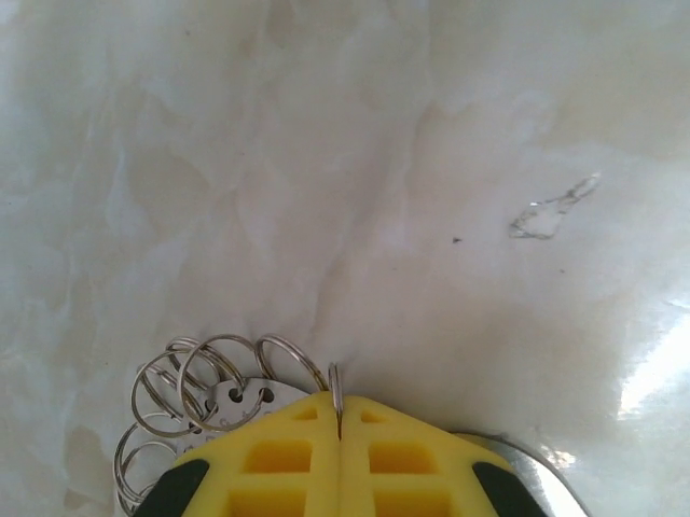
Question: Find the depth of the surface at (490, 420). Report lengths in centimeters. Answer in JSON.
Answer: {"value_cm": 9.1}

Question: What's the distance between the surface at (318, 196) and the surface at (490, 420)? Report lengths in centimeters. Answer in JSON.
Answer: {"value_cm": 6.1}

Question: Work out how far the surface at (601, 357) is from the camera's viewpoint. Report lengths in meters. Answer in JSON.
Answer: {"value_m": 0.081}

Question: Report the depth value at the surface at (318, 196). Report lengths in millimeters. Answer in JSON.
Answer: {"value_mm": 94}

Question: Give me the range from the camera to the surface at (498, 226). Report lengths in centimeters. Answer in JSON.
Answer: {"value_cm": 8.2}

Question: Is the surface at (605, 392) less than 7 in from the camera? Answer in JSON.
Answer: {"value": true}

